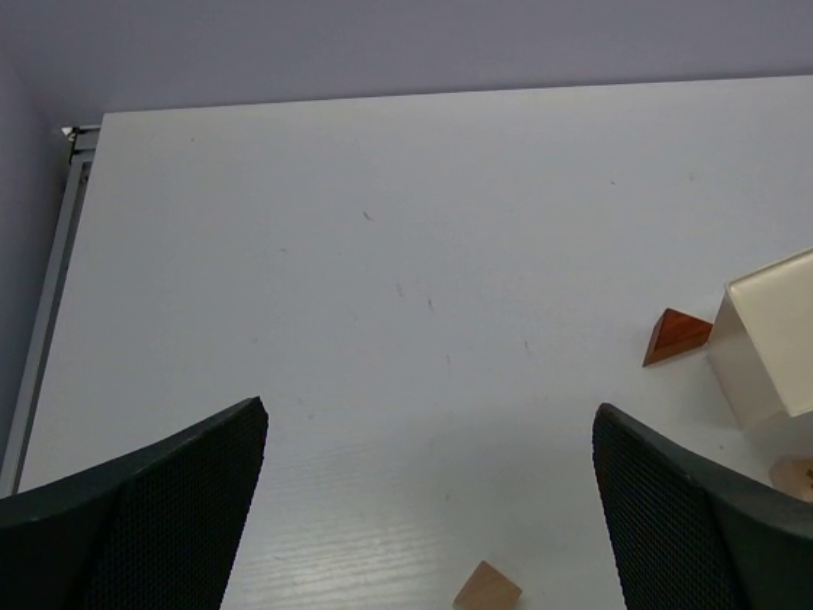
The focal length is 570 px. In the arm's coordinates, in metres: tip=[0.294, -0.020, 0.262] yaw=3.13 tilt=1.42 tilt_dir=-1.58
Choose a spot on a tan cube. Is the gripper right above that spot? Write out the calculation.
Tan cube: at (809, 480)
Where the gripper would land: (426, 574)
Error right in the picture ≈ 0.258 m
Error up in the picture ≈ 0.061 m
Picture right, in the arm's axes = (cos(yaw), sin(yaw)) = (cos(3.13), sin(3.13)) = (-1.000, 0.012)
Picture up, in the arm's axes = (-sin(yaw), cos(yaw)) = (-0.012, -1.000)
Move = error right × picture right + error up × picture up = 0.258 × (-1.000, 0.012) + 0.061 × (-0.012, -1.000) = (-0.259, -0.058) m
New position = tip + move = (0.294, -0.020) + (-0.259, -0.058) = (0.035, -0.078) m
Length of the move = √((-0.259)² + (-0.058)²) = 0.265 m
Lined up (within 0.02 m)? 0.265 ≥ 0.02, so no
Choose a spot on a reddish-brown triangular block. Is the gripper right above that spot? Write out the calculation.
Reddish-brown triangular block: at (680, 333)
Where the gripper would land: (426, 574)
Error right in the picture ≈ 0.187 m
Error up in the picture ≈ 0.172 m
Picture right, in the arm's axes = (cos(yaw), sin(yaw)) = (cos(3.13), sin(3.13)) = (-1.000, 0.012)
Picture up, in the arm's axes = (-sin(yaw), cos(yaw)) = (-0.012, -1.000)
Move = error right × picture right + error up × picture up = 0.187 × (-1.000, 0.012) + 0.172 × (-0.012, -1.000) = (-0.189, -0.170) m
New position = tip + move = (0.294, -0.020) + (-0.189, -0.170) = (0.105, -0.190) m
Length of the move = √((-0.189)² + (-0.170)²) = 0.254 m
Lined up (within 0.02 m)? 0.254 ≥ 0.02, so no
